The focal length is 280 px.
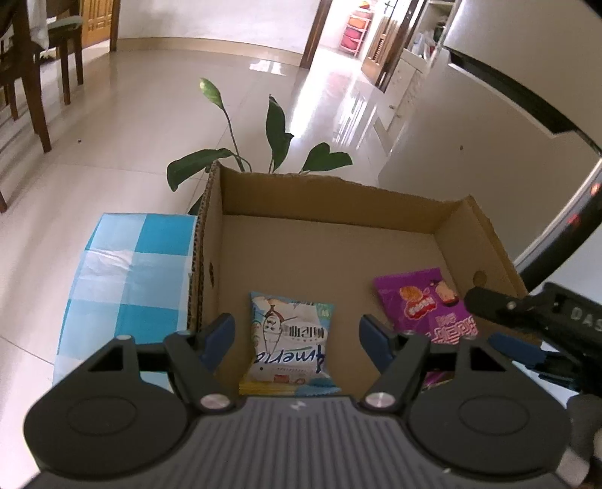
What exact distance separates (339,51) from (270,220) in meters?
4.022

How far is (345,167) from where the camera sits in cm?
104.3

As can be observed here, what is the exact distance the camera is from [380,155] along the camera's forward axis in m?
1.172

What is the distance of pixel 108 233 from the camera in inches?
9.43

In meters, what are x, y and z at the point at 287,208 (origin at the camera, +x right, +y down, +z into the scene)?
(-0.010, -0.042, 0.271)

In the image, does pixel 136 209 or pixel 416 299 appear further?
pixel 136 209

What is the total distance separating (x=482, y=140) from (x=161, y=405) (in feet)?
2.014

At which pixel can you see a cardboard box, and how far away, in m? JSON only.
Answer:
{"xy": [331, 196], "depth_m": 0.266}

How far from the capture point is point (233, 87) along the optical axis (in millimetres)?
1312

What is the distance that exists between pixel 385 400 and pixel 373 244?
0.249 m

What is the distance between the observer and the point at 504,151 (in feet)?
1.244

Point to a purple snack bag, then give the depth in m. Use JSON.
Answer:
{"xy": [421, 301], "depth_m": 0.237}

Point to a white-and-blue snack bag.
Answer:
[289, 342]

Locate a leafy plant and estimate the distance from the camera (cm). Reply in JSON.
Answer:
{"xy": [275, 146], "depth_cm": 54.8}

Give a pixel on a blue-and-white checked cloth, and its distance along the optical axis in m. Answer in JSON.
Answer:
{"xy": [124, 271], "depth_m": 0.220}

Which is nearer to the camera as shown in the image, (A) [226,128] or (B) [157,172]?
(B) [157,172]

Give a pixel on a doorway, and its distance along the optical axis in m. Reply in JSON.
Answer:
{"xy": [338, 34], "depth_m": 3.051}

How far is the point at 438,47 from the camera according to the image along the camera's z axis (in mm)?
614

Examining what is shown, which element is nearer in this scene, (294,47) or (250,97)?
(250,97)

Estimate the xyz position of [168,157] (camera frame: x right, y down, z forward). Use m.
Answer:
(-0.414, -0.302, 0.794)

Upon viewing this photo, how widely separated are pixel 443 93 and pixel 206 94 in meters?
0.582

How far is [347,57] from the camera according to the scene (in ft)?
9.837

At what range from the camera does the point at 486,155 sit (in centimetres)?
42.7
